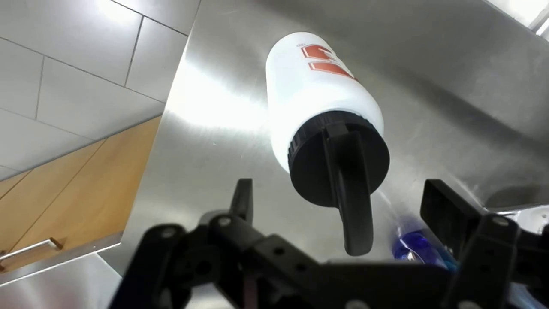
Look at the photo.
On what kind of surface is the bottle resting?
A shiny metal countertop
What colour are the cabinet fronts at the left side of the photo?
The cabinet fronts are a light orange-brown wood colour.
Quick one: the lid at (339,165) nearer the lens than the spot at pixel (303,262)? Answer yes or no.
no
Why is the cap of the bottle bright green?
The cap of the bottle is not green; it is black.
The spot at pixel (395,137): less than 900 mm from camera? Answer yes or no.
yes
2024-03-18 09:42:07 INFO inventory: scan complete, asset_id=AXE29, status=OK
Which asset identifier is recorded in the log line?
The recorded asset identifier is AXE29.
